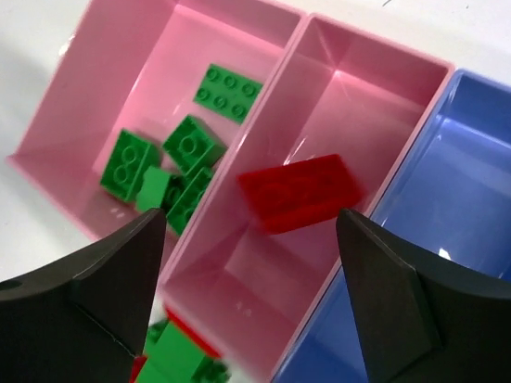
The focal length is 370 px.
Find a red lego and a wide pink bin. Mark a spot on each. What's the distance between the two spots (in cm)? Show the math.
Red lego: at (292, 197), depth ~ 19.6 cm
Wide pink bin: at (352, 95), depth ~ 23.8 cm
Difference in the image plane ~ 7.6 cm
Depth difference = 23.8 - 19.6 = 4.2 cm
Distance = sqrt(difference in the image plane**2 + depth difference**2) = sqrt(7.6**2 + 4.2**2) = 8.7 cm
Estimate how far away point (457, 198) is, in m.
0.21
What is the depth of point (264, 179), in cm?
19.7
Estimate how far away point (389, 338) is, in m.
0.09
